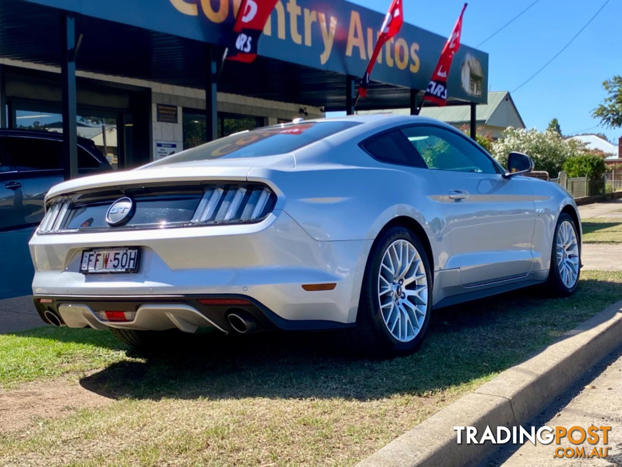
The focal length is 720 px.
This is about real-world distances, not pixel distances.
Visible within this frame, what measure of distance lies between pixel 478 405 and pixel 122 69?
9.49 m

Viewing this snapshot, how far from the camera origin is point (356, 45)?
1115 centimetres

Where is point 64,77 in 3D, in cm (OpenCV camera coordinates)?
(-246, -156, 717)

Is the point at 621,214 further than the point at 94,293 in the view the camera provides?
Yes

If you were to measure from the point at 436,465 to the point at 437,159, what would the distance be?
2.75 m

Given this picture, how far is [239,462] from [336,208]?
155cm

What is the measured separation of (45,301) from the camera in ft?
13.5

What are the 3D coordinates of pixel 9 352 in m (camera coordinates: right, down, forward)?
(-2.03, 0.80, 4.84)

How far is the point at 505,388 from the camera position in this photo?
11.6 ft

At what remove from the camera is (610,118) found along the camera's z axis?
1526 inches

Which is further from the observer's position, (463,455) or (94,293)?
(94,293)

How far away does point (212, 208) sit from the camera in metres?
3.69

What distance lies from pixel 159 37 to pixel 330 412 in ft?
20.9

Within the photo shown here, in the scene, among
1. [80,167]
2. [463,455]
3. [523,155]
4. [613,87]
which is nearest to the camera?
[463,455]

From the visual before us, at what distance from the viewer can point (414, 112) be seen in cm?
1400

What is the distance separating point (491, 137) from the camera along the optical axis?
4916 centimetres

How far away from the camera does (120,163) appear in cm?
1334

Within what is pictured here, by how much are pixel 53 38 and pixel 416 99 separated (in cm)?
834

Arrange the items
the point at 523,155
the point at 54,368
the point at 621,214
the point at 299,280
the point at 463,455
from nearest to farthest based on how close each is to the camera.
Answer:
the point at 463,455, the point at 299,280, the point at 54,368, the point at 523,155, the point at 621,214

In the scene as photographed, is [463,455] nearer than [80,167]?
Yes

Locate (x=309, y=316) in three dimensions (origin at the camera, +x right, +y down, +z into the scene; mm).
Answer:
(-6, 439, 3777)

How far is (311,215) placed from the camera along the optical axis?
3730mm

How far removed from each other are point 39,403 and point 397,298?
6.77 ft
